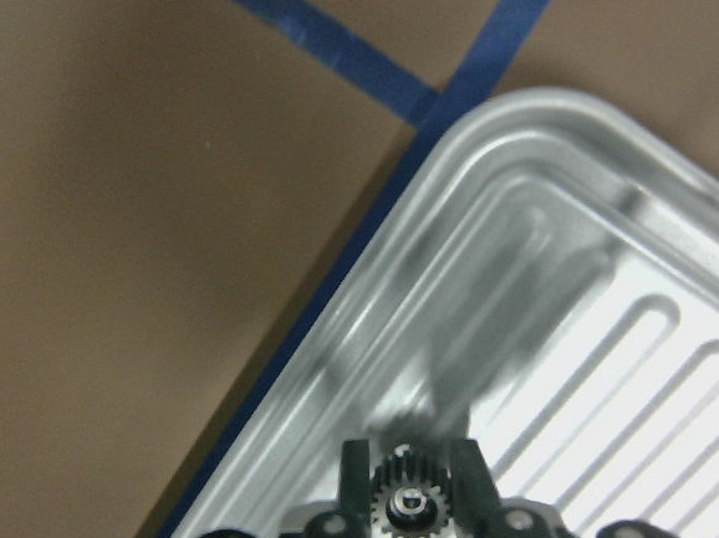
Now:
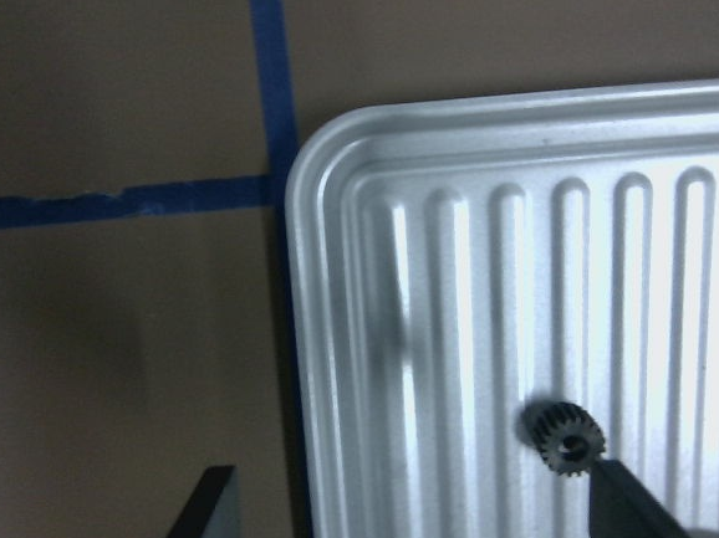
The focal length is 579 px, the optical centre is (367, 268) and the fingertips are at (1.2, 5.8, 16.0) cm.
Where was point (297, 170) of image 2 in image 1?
[480, 115]
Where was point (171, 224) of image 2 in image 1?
[299, 61]
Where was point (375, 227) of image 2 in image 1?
[501, 237]
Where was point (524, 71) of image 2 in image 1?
out of view
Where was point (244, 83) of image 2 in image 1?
out of view
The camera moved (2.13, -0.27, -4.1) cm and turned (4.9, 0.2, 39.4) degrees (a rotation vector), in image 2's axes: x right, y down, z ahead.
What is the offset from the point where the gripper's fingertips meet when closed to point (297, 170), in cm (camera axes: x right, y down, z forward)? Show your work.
Match in image 1: (480, 115)
Lens distortion: small
Without the rotation = (480, 115) rotated by (-4.9, -0.2, -39.4) degrees = (372, 128)
Shift in x = 372 - 297 = 75 px
Pixels from centre = 372 - 367 = 5 px
Depth = (focal length * move right - pixels from centre * move ahead) / shift = (579 * 2.13 - 5 * (-4.1)) / 75 = (1233.27 - (-20.5)) / 75 = 1253.77 / 75 = 16.7 cm
Right of the camera = (x - centre x) * depth / focal length = (297 - 367) * 16.7 / 579 = -2.0 cm
Down from the camera = (y - centre y) * depth / focal length = (170 - 268) * 16.7 / 579 = -2.8 cm
Offset = (right, down, depth) - fingertips = (-2.0, -2.8, 16.7) - (1.2, 5.8, 16.0) = (-3.2, -8.6, 0.7) cm
Between the fingers? no
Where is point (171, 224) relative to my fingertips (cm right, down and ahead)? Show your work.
Match in image 1: (299, 61)
Lens distortion: small
Without the rotation = (299, 61) rotated by (-4.9, -0.2, -39.4) degrees = (201, 200)
Shift in x = 201 - 171 = 30 px
Pixels from centre = 201 - 367 = -166 px
Depth = (focal length * move right - pixels from centre * move ahead) / shift = (579 * 2.13 - (-166) * (-4.1)) / 30 = (1233.27 - 680.6) / 30 = 552.67 / 30 = 18.4 cm
Right of the camera = (x - centre x) * depth / focal length = (171 - 367) * 18.4 / 579 = -6.2 cm
Down from the camera = (y - centre y) * depth / focal length = (224 - 268) * 18.4 / 579 = -1.4 cm
Offset = (right, down, depth) - fingertips = (-6.2, -1.4, 18.4) - (1.2, 5.8, 16.0) = (-7.4, -7.2, 2.4) cm
Between the fingers? no
